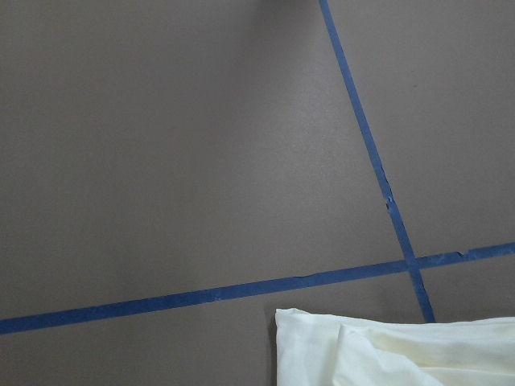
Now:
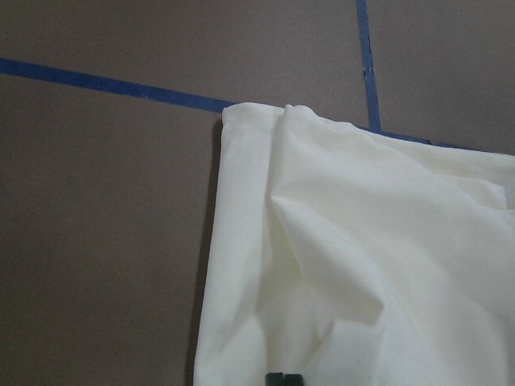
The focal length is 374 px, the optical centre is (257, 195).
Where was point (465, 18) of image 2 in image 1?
[463, 109]
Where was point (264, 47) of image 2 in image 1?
[297, 214]
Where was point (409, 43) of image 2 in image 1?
[419, 157]
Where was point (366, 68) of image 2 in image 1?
[388, 200]
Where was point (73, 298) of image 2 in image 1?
out of view
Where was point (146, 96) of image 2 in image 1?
[216, 298]
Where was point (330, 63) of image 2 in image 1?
[355, 207]
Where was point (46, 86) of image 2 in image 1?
[139, 317]
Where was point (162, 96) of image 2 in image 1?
[228, 294]
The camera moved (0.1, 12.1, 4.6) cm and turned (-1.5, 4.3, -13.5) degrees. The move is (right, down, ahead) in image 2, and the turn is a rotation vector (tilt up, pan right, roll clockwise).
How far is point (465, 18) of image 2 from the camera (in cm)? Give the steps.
Same point in image 1: (463, 109)
Lens distortion: small
With the camera's turn undone = (463, 109) rotated by (1.5, -4.3, 13.5) degrees = (444, 148)
Parallax in y = 148 - 18 = 130 px
Pixels from centre = 148 - 195 = -47 px
Depth = (focal length * move down - pixels from centre * move ahead) / parallax = (374 * 12.1 - (-47) * 4.6) / 130 = (4525.4 - (-216.2)) / 130 = 4741.6 / 130 = 36.5 cm
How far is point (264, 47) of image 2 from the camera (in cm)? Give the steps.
Same point in image 1: (297, 214)
Lens distortion: small
With the camera's turn undone = (297, 214) rotated by (1.5, -4.3, 13.5) degrees = (265, 210)
Parallax in y = 210 - 47 = 163 px
Pixels from centre = 210 - 195 = 15 px
Depth = (focal length * move down - pixels from centre * move ahead) / parallax = (374 * 12.1 - 15 * 4.6) / 163 = (4525.4 - 69) / 163 = 4456.4 / 163 = 27.3 cm
